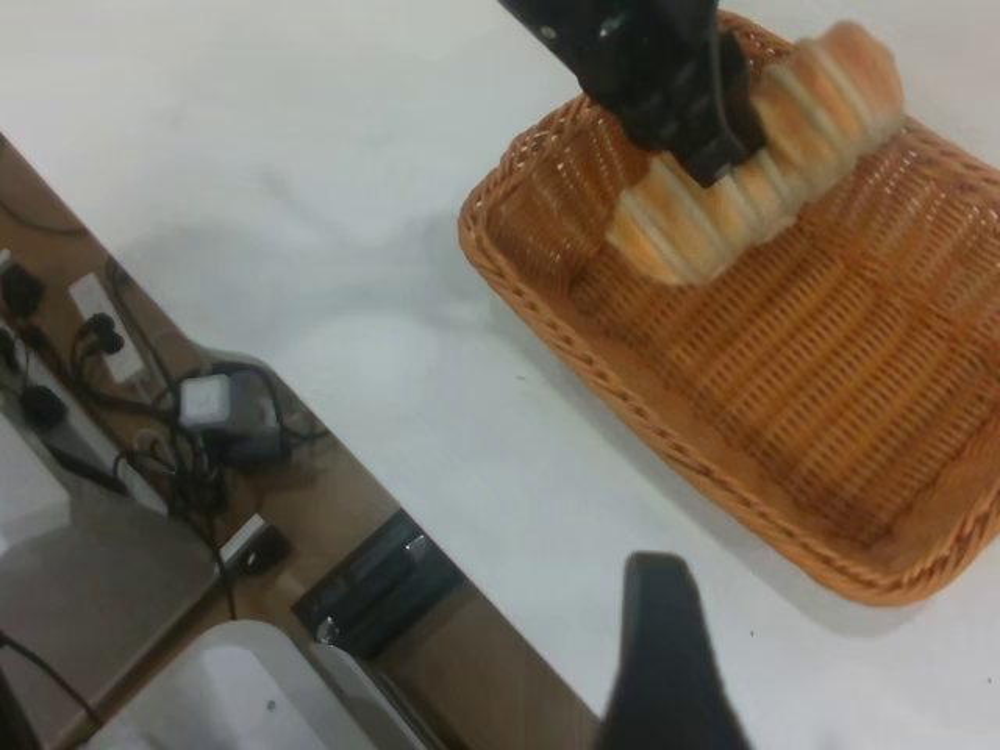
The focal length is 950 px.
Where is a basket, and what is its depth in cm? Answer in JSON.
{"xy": [672, 439], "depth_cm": 43.2}
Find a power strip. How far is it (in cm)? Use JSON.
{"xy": [122, 360], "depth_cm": 162.2}
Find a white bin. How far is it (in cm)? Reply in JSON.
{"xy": [252, 688], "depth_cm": 81.4}
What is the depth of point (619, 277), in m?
0.543
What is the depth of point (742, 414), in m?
0.502
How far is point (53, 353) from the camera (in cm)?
166.5
